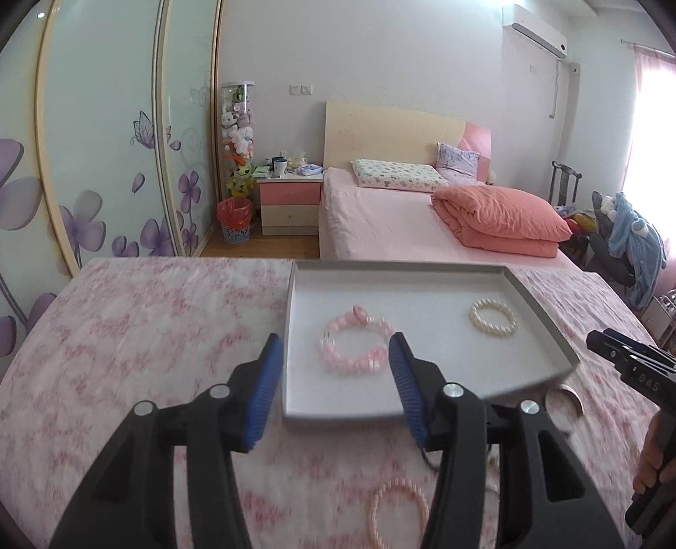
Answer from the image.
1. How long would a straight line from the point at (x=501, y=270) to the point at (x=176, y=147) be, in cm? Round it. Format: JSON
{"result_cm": 163}
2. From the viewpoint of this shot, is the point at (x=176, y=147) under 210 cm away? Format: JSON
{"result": true}
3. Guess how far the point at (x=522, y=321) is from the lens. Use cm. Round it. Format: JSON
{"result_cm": 31}
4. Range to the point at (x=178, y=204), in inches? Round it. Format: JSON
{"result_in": 53}
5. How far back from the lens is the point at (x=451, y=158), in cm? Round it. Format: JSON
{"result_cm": 189}
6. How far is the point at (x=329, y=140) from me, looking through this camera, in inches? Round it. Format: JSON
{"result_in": 73}
